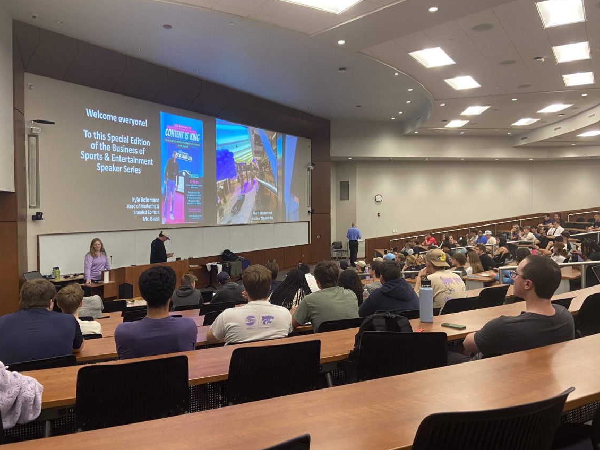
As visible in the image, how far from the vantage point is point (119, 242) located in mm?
9484

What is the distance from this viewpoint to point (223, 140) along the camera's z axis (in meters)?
12.3

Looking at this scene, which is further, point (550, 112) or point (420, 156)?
point (420, 156)

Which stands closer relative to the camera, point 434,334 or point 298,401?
point 298,401

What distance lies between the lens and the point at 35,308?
2885 mm

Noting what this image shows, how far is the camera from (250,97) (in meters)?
12.4

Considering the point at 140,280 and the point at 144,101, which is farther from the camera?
the point at 144,101

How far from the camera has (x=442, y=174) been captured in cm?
1910

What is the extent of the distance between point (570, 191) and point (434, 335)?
2068cm

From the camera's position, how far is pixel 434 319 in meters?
3.32

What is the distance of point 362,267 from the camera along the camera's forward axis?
10975 mm

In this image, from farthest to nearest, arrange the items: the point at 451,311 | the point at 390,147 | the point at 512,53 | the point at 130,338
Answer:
the point at 390,147 → the point at 512,53 → the point at 451,311 → the point at 130,338

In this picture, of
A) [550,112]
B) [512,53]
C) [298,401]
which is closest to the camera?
[298,401]

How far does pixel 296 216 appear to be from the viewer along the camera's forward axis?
15.4 meters

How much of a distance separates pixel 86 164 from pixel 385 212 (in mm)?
12249

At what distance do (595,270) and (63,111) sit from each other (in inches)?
343

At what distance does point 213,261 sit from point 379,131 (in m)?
8.27

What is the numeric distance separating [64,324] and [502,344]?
2608mm

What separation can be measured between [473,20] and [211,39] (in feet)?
14.7

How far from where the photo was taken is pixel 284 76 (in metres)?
10.6

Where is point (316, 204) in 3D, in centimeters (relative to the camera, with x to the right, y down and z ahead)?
(58, -73, 1603)

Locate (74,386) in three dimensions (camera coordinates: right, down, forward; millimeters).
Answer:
(-1080, 771, 2156)

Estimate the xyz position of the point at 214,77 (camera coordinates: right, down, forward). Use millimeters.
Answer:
(-2042, -3523, 10753)
